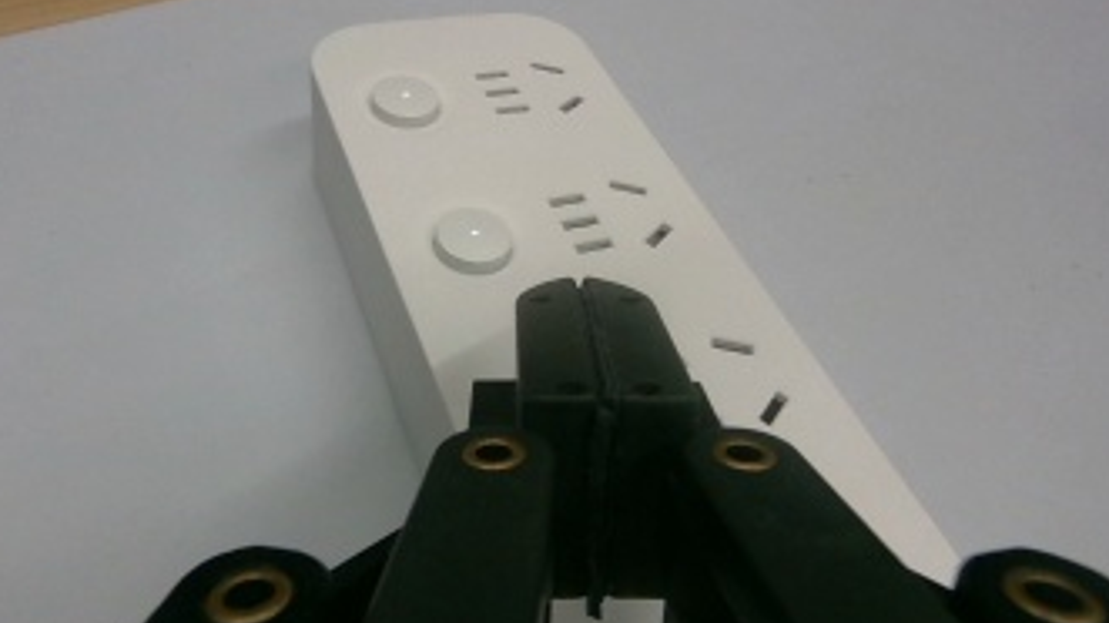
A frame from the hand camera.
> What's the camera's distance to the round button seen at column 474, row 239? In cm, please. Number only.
13.7
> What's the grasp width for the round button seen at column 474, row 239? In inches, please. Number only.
0.6
